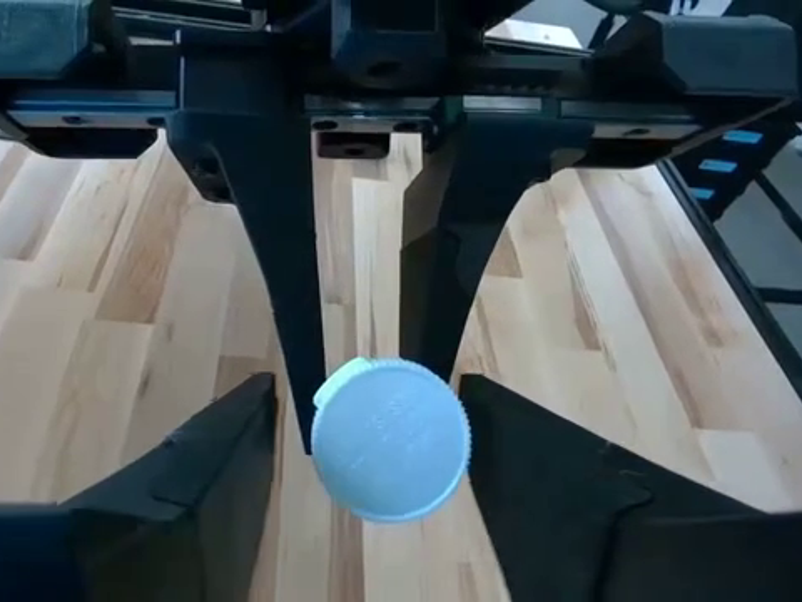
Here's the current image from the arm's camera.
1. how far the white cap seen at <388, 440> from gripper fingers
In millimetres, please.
I estimate 24 mm.
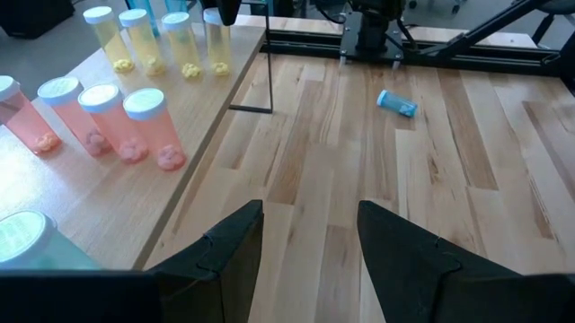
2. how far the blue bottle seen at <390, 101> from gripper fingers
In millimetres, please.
I estimate 430 mm.
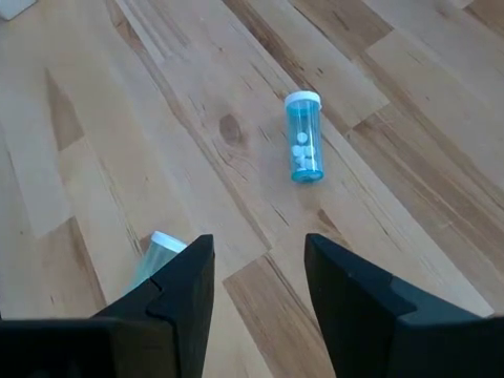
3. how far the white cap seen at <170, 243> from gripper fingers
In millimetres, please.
I estimate 142 mm.
